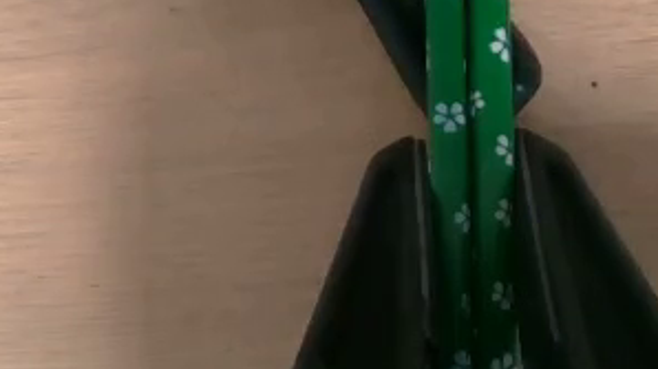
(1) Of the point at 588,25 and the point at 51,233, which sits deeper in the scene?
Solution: the point at 51,233
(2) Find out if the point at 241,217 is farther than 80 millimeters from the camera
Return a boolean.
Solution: true
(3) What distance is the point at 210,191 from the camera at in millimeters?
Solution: 137 millimeters
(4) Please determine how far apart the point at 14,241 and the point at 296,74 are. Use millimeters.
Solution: 62 millimeters
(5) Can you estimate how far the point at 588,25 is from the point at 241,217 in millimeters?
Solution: 71 millimeters
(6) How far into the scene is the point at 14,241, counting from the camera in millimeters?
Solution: 144 millimeters
